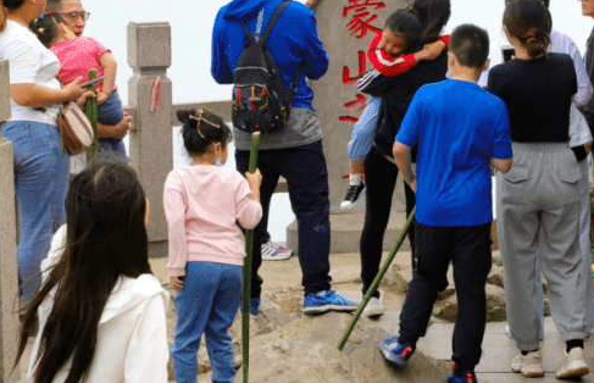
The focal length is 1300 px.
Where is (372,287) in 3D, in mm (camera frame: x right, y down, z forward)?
(372, 469, 6389)

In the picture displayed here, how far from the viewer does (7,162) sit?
577cm

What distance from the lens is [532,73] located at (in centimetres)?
594

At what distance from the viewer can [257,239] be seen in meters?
7.15

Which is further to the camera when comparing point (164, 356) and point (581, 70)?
point (581, 70)

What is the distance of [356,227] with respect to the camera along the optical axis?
9465 millimetres

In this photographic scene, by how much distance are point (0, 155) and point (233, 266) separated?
1.12m

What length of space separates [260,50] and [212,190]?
54.4 inches

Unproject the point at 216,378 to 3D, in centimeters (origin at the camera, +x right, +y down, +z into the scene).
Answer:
(-35, 81, 572)

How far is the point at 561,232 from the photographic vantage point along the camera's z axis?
6.13 meters

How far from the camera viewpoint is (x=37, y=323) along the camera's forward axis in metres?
3.41

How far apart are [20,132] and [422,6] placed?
6.87 feet

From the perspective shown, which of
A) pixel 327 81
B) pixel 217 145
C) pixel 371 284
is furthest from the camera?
pixel 327 81

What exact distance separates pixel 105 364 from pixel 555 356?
13.1 ft

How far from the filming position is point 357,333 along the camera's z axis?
670 centimetres

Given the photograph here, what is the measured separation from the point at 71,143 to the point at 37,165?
263 mm

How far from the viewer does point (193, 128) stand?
5379mm

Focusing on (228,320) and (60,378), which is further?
(228,320)

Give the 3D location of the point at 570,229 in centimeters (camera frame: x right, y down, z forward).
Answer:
(130, 18, 612)

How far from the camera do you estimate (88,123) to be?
21.7ft

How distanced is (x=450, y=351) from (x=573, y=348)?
84cm

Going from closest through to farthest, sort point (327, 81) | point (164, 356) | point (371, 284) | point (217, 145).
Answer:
point (164, 356), point (217, 145), point (371, 284), point (327, 81)
